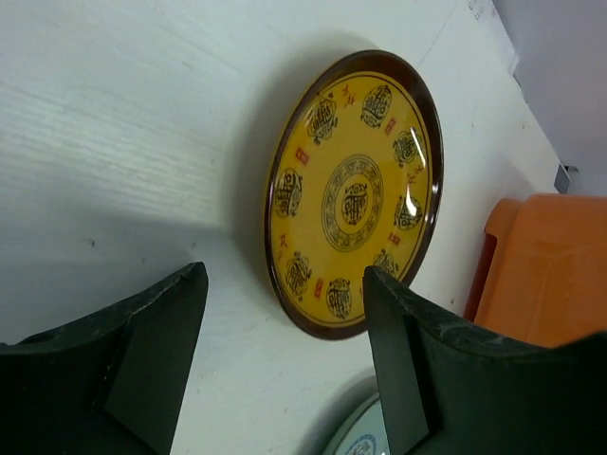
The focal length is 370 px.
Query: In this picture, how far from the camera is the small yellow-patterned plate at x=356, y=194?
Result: 20.8 centimetres
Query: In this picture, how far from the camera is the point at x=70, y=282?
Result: 11.9 centimetres
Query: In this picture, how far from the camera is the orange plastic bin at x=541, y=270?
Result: 32.8 centimetres
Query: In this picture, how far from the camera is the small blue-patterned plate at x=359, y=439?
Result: 27.2 centimetres
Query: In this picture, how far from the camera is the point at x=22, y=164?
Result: 10.4 centimetres
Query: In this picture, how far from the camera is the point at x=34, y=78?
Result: 10.2 centimetres
